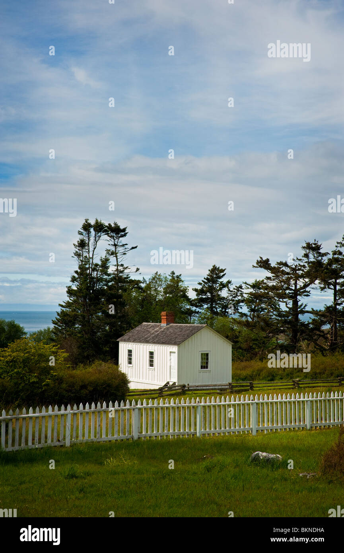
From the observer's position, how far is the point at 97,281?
179 feet

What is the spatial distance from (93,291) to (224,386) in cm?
2666

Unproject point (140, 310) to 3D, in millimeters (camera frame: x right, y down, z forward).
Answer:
(-3851, 4168, 59500)

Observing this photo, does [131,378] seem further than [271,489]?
Yes

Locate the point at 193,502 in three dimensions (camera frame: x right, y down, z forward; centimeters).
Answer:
(36, 373, 802)

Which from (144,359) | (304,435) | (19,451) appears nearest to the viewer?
(19,451)

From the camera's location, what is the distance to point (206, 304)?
7325cm

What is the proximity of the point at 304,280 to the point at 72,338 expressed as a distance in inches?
982

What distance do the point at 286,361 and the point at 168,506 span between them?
33705 millimetres

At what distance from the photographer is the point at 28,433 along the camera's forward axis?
11.9 metres

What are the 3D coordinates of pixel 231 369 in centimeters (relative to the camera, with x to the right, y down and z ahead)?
(439, 687, 3594)

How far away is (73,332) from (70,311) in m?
2.74

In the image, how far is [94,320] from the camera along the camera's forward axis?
176 ft

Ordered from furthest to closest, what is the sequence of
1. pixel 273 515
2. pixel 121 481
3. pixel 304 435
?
pixel 304 435 > pixel 121 481 > pixel 273 515

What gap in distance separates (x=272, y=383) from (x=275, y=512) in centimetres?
2475

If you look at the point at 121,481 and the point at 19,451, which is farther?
the point at 19,451

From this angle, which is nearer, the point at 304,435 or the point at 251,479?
the point at 251,479

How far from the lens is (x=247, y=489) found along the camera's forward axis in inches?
346

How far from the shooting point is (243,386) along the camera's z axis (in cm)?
3297

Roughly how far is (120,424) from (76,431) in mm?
1260

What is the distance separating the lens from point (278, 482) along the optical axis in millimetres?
9203

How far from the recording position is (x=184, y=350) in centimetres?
3331

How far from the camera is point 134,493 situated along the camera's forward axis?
8445 mm
